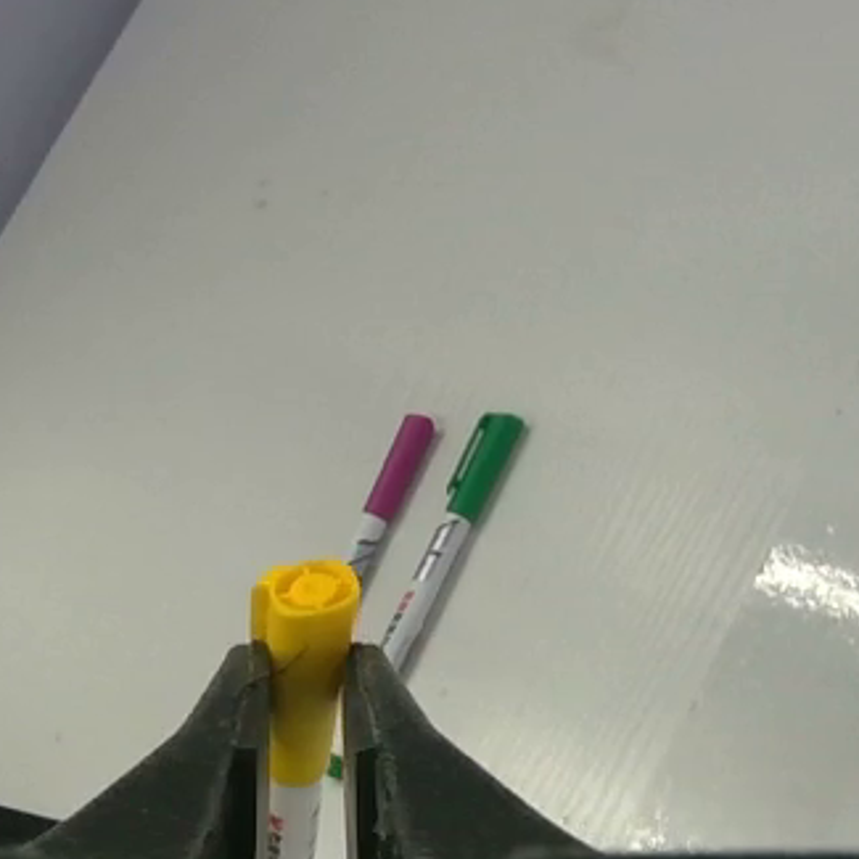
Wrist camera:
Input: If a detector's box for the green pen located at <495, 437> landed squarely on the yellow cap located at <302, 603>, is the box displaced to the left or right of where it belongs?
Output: left
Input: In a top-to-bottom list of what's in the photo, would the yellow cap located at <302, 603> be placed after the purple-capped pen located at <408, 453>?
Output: yes
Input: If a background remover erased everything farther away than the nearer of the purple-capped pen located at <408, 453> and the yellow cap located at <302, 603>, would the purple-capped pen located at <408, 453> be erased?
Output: yes
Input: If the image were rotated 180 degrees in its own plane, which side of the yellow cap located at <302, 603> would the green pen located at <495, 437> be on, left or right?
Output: left
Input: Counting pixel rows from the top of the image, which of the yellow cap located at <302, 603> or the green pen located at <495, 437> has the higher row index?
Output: the yellow cap
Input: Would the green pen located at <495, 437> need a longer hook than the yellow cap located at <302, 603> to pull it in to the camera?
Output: yes
